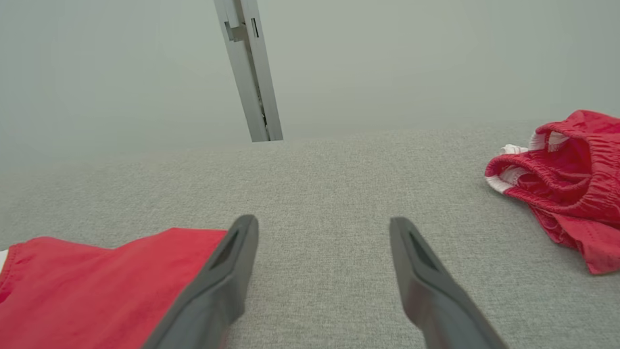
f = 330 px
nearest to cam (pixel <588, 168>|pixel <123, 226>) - Pixel <588, 168>.
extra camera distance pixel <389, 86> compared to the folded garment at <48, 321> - 0.528 meters.
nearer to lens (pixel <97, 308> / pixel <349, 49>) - Pixel <97, 308>.
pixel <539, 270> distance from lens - 0.214 meters.
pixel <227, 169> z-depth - 0.398 meters.
